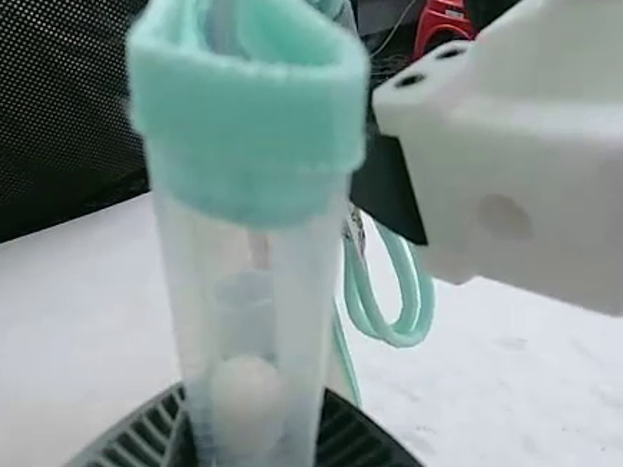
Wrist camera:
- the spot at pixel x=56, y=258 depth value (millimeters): 403
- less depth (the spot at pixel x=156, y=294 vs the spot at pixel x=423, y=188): spot at pixel x=423, y=188
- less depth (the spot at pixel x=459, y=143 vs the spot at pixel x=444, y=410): spot at pixel x=459, y=143
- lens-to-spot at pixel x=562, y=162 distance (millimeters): 88
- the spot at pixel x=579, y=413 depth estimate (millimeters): 286
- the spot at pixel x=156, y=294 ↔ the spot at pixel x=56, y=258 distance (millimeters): 83
